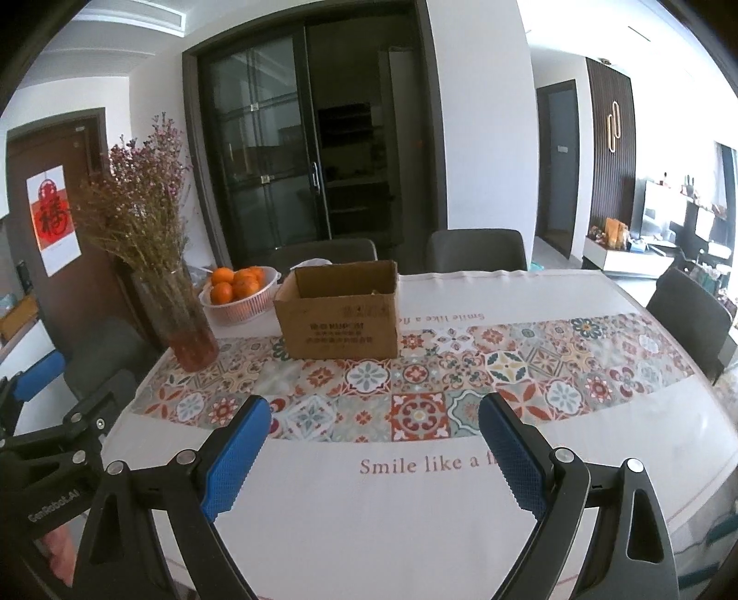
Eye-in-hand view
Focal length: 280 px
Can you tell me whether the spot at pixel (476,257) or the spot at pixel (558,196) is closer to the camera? spot at pixel (476,257)
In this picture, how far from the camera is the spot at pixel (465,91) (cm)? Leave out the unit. 114.5
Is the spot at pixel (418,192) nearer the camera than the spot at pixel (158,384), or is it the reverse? spot at pixel (158,384)
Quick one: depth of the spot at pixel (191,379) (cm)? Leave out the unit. 56.5
